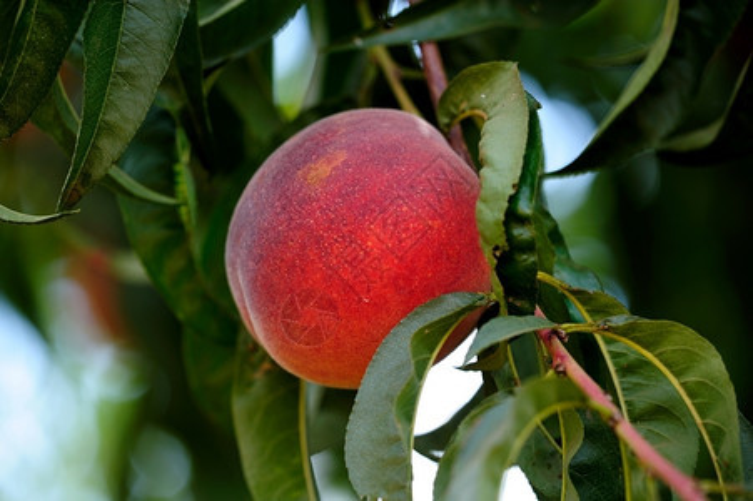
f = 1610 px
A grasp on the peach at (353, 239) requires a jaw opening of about 0.07 m.
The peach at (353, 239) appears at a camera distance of 0.42 m.
